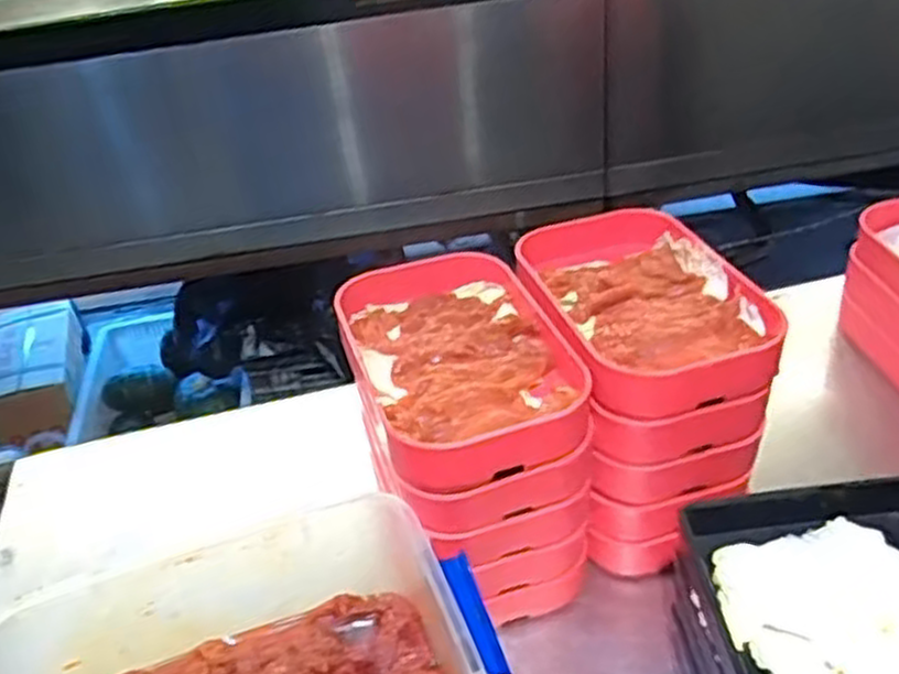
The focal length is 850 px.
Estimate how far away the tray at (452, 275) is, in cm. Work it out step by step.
Edges: (412, 261), (485, 482)
Actual size ≈ 14.7 cm
Size in the image = √((485 - 412)² + (482 - 261)²) = 233 px
Distance from the camera = focal length · actual size / size in the image = 850 · 14.7 / 233 = 53.6 cm
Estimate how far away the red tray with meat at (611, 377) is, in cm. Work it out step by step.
Edges: (545, 314), (785, 314)
Actual size ≈ 15.7 cm
Size in the image = 785 - 545 = 240 px
Distance from the camera = focal length · actual size / size in the image = 850 · 15.7 / 240 = 55.6 cm
